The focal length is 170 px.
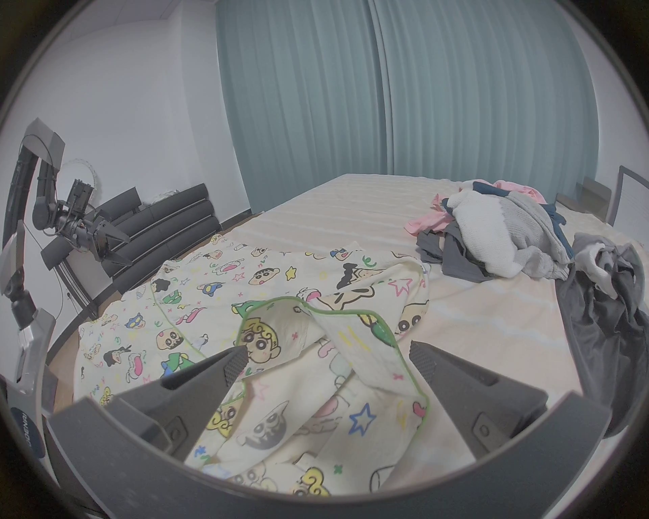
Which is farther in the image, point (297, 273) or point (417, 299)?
point (297, 273)

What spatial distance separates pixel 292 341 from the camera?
0.15m

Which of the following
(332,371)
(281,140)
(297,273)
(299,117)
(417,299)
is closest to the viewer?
(332,371)

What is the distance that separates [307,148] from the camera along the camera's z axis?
1.34 meters

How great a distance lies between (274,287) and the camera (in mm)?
254

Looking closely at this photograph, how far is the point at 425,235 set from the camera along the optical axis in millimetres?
275

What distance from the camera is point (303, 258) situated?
27.3cm

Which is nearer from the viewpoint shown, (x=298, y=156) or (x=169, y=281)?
(x=169, y=281)

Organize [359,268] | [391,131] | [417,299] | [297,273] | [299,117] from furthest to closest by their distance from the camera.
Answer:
[299,117]
[391,131]
[297,273]
[359,268]
[417,299]

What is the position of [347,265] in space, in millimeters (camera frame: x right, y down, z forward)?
(32, 8, 234)

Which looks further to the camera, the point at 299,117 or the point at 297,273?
the point at 299,117

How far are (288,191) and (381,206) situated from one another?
141.7cm

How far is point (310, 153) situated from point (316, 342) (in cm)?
155.5

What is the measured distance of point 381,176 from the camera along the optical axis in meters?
0.95

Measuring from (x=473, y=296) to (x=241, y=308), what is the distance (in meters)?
0.31

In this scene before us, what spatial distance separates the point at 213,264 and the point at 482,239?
1.599 feet

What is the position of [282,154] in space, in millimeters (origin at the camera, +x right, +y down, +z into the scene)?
(-391, -990, 1472)

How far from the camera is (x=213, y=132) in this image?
1327mm

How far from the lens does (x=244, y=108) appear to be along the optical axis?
1278 mm

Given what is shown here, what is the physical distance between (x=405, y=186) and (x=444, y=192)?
17.5 centimetres

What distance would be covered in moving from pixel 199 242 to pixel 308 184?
1230 millimetres

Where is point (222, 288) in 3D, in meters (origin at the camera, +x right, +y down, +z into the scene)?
(-0.168, 0.047, 0.264)

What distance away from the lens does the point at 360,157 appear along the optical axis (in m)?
1.20
